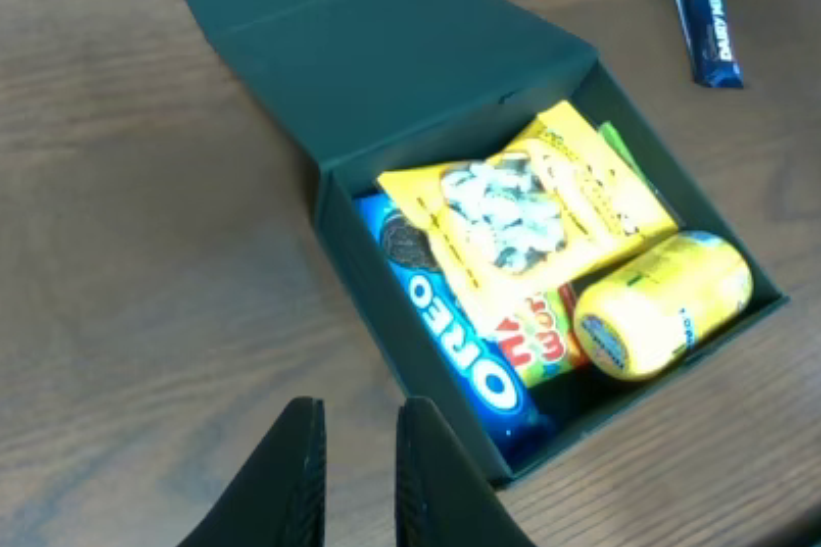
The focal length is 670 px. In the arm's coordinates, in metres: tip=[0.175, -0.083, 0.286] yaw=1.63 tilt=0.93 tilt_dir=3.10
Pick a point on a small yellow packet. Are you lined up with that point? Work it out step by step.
Small yellow packet: pixel (536, 215)
Where the gripper would land if lowered straight down: (276, 500)
Error right in the image ≈ 0.145 m
Error up in the image ≈ 0.158 m
Image right, in the arm's axes = (cos(yaw), sin(yaw)) = (cos(1.63), sin(1.63)) = (-0.059, 0.998)
Image up, in the arm's axes = (-sin(yaw), cos(yaw)) = (-0.998, -0.059)
Move = error right × image right + error up × image up = 0.145 × (-0.059, 0.998) + 0.158 × (-0.998, -0.059) = (-0.166, 0.135) m
Target = tip + move = (0.175, -0.083) + (-0.166, 0.135) = (0.009, 0.052) m
Distance to move = √((-0.166)² + 0.135²) = 0.214 m
Lined up (within 0.02 m)? 0.214 ≥ 0.02, so no
